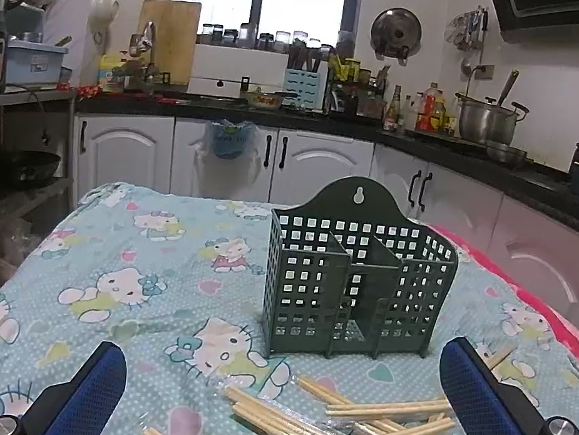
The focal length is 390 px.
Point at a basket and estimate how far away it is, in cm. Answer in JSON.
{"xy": [345, 275], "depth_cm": 33.4}
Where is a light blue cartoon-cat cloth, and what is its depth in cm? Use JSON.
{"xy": [158, 275], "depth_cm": 46.9}
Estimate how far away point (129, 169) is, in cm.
146.9
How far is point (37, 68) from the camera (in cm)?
105.2
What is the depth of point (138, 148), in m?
1.442
